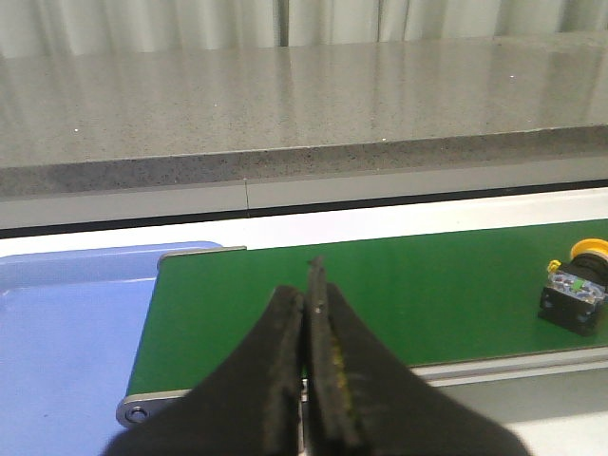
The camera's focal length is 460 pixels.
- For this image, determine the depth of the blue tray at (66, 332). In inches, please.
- 17.2 in
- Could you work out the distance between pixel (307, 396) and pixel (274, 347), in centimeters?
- 1.4 cm
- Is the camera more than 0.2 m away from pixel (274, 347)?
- Nope
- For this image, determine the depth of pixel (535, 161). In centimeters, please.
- 60.6 cm
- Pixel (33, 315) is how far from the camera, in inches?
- 18.0 in
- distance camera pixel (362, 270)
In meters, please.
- 0.401 m
